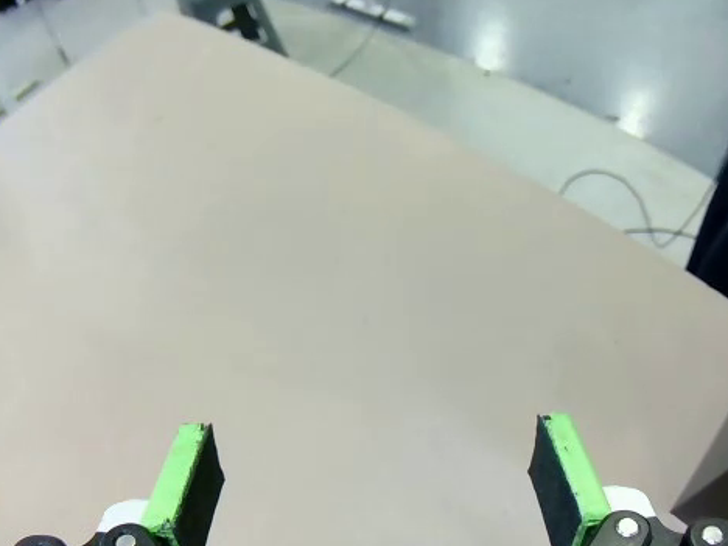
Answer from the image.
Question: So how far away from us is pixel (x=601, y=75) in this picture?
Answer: 79.0 inches

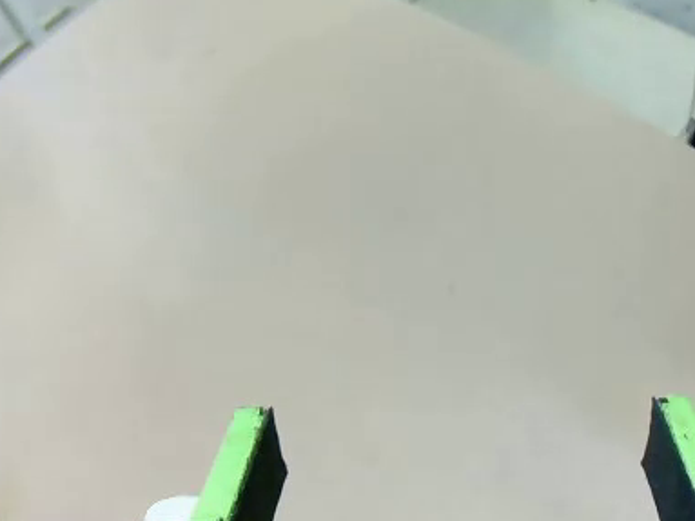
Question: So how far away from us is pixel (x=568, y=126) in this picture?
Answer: 19.6 inches

